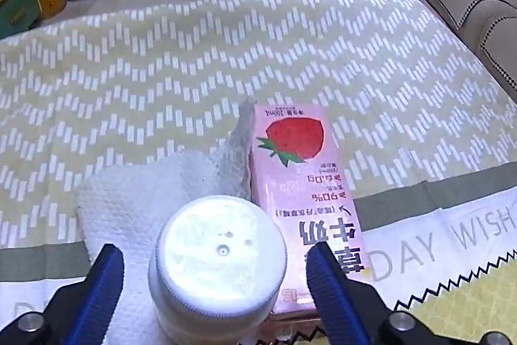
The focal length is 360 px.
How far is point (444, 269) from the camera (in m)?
0.175
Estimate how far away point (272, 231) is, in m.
0.105
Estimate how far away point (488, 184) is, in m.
0.211
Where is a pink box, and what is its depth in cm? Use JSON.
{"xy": [299, 180], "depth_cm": 17.2}
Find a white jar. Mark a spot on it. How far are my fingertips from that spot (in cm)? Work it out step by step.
Where the fingertips would meet: pixel (209, 257), depth ~ 13.1 cm
White jar: pixel (218, 262), depth ~ 9.9 cm
Ahead = object depth - fingertip depth = 9.9 - 13.1 = -3.2 cm
Right of the fingertips ~ 0.3 cm
Down from the fingertips ~ -0.7 cm
Total distance = sqrt(ahead**2 + right**2 + down**2) = sqrt((-3.2)**2 + 0.3**2 + (-0.7)**2) = 3.3 cm
